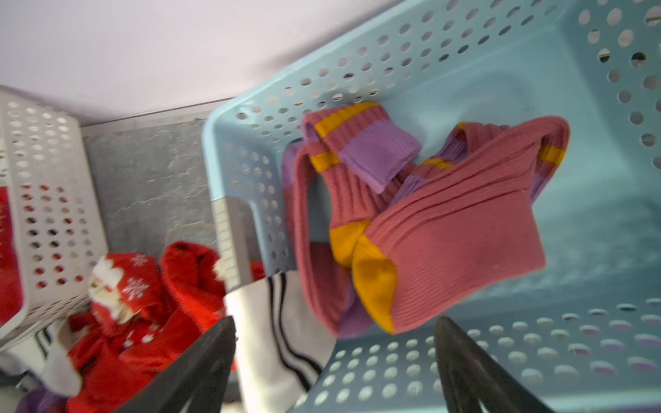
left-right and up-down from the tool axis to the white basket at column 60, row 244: Left: 33.7 centimetres, then down: 8.5 centimetres
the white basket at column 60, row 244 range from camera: 28.5 centimetres
